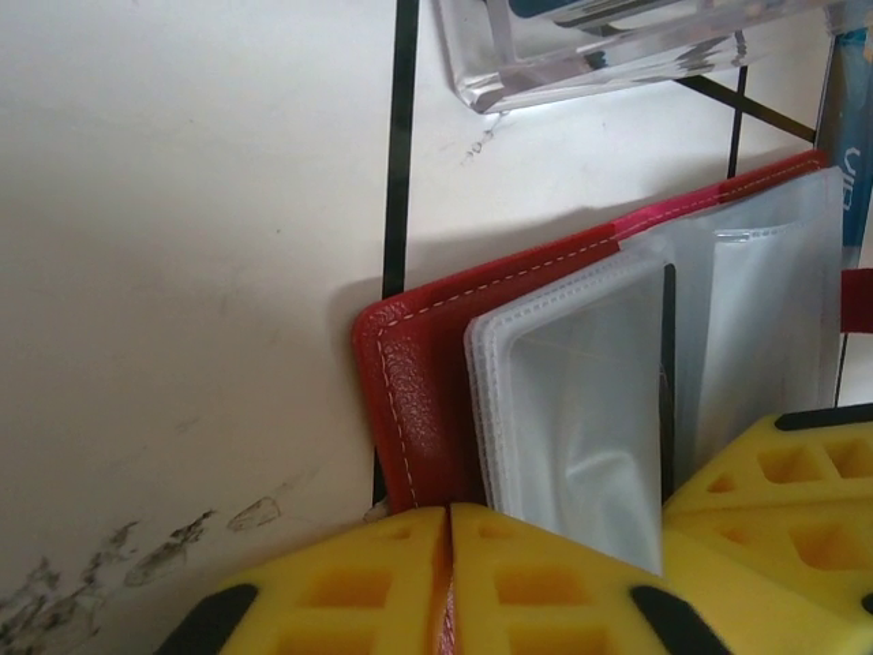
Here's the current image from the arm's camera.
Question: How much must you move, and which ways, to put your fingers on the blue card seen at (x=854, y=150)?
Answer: Right: 0.14 meters, up: 0.05 meters and forward: 0.12 meters

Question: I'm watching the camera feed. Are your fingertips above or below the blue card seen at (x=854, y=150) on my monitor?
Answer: Below

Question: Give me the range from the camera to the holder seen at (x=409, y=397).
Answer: Around 0.08 meters

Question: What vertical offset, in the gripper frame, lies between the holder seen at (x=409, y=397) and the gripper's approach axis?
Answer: Up: 0.03 meters

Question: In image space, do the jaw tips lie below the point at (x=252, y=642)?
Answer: No

